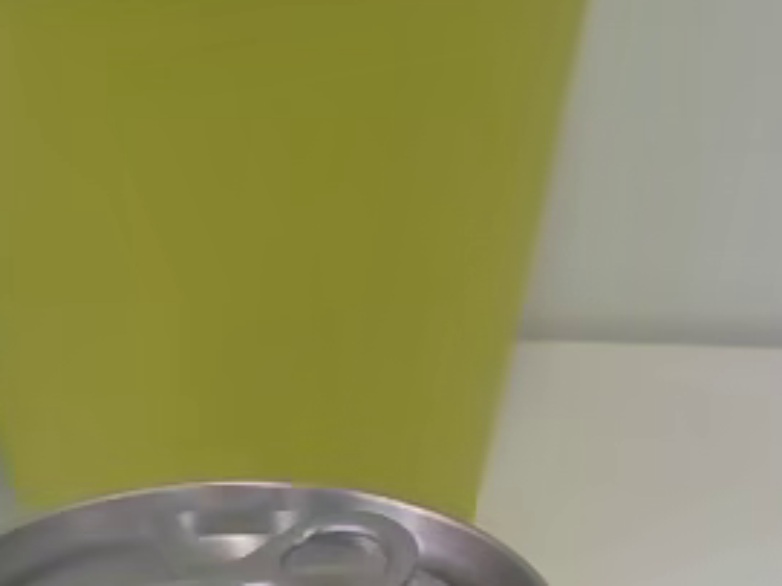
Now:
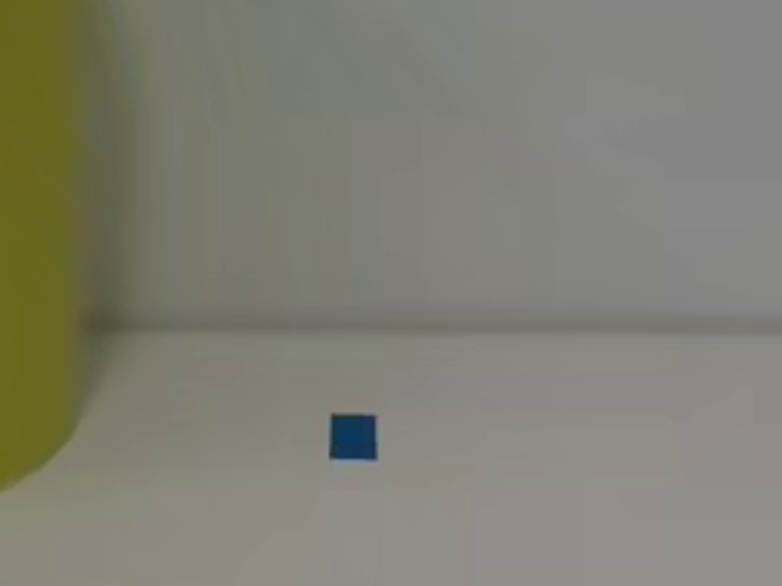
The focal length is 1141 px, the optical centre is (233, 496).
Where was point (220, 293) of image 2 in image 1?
[629, 295]
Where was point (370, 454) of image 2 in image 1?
out of view
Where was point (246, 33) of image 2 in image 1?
out of view
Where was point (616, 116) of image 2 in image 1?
out of view
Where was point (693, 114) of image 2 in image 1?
out of view
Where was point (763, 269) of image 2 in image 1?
out of view
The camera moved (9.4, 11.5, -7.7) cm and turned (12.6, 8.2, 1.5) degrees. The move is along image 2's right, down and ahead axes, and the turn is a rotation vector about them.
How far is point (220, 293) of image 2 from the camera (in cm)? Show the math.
In image 1: (629, 295)
Lens distortion: small
With the camera's turn undone = (629, 295) rotated by (-12.6, -8.2, -1.5) degrees = (447, 543)
Disparity in y = 543 - 293 = 250 px
Pixels from centre = 543 - 496 = 47 px
Depth = (focal length * move down - pixels from centre * move ahead) / disparity = (1141 * 11.5 - 47 * (-7.7)) / 250 = (13121.5 - (-361.9)) / 250 = 13483.4 / 250 = 53.9 cm
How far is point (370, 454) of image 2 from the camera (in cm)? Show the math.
In image 1: out of view, so can't triangulate
Estimated depth: about 44.9 cm
